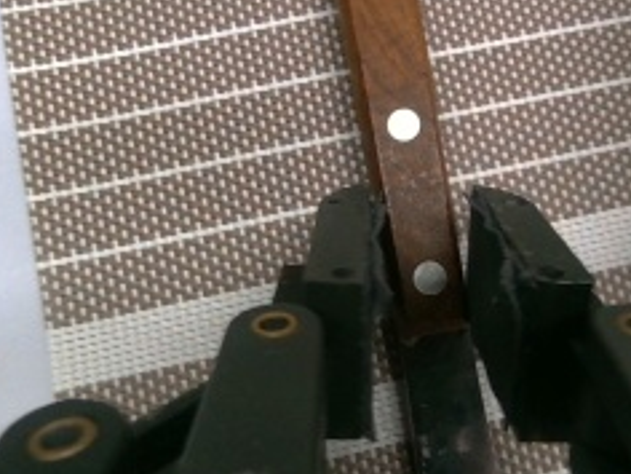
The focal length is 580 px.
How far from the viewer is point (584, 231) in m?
0.110

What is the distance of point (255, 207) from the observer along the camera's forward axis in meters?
0.114

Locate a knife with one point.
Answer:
[397,81]

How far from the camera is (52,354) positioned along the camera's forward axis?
112mm

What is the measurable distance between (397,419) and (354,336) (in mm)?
37

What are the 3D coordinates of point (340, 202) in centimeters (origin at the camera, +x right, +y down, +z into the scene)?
(0.4, -0.6, 9.3)

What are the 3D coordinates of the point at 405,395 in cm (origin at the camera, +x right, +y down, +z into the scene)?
(1.5, 2.6, 9.5)

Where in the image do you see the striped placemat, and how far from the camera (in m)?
(196, 108), 0.117 m

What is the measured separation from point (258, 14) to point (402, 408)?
0.081 m

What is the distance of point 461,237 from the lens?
0.100 meters

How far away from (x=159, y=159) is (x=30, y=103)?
0.028 m

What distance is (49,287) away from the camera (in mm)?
114

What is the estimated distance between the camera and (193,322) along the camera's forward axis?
0.112m

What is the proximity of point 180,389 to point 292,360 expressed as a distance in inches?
2.13

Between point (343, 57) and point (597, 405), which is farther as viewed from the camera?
point (343, 57)

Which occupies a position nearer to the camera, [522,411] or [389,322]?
[522,411]

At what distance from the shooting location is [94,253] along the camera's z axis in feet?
0.376

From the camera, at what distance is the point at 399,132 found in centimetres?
9.5
